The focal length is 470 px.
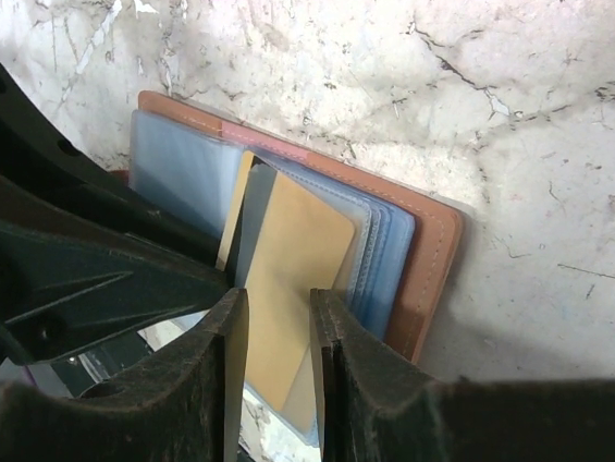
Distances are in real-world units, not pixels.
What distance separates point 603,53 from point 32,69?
0.32 m

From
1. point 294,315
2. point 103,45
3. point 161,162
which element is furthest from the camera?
point 103,45

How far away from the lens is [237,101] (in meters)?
0.18

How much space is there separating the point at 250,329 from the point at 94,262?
62 mm

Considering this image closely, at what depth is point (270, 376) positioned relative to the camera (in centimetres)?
18.1

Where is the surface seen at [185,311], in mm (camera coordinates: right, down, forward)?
(-47, 31, 182)

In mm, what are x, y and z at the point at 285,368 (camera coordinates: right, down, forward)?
(-8, 51, 174)

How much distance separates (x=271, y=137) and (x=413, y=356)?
88 millimetres

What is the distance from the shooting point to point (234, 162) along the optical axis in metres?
0.17

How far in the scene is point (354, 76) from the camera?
143mm

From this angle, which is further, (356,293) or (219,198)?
(219,198)

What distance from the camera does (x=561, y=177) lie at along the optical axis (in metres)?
0.11

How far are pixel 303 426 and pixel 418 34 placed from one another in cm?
13.9

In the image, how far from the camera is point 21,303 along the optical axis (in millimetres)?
168

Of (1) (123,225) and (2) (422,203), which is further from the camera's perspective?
(1) (123,225)

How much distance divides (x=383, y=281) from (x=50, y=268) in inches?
4.51

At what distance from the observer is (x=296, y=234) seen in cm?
15.6

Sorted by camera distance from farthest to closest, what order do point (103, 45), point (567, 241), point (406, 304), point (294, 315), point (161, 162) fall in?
1. point (103, 45)
2. point (161, 162)
3. point (294, 315)
4. point (406, 304)
5. point (567, 241)

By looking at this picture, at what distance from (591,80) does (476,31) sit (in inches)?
1.17

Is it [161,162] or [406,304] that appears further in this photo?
[161,162]

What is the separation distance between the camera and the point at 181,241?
18.7 cm

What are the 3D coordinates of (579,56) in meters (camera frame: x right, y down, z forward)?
(0.060, -0.038, 0.104)

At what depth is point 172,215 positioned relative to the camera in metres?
0.19
